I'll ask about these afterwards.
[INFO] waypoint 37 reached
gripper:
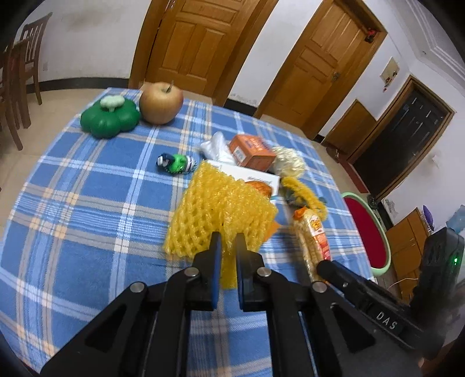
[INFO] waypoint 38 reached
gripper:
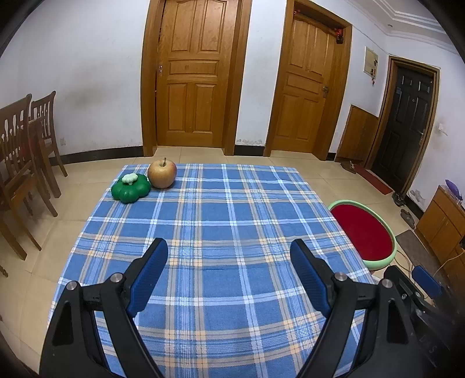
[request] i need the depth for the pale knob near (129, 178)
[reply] 34.8 centimetres
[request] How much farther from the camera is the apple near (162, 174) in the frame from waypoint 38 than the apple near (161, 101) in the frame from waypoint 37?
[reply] 15.3 centimetres
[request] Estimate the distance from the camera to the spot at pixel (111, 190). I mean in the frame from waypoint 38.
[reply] 33.6 centimetres
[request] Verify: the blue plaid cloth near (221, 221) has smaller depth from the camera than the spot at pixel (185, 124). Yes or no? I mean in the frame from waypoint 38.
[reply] yes
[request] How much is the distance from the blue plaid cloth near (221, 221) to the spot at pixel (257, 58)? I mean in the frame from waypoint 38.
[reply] 170.5 centimetres
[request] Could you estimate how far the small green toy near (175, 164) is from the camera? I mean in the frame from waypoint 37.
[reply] 19.1 centimetres
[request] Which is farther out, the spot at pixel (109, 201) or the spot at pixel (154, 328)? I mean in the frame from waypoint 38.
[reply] the spot at pixel (109, 201)
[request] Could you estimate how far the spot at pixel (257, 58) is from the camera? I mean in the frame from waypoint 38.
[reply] 134.7 centimetres
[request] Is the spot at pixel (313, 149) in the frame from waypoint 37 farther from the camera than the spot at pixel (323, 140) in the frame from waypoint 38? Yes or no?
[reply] no
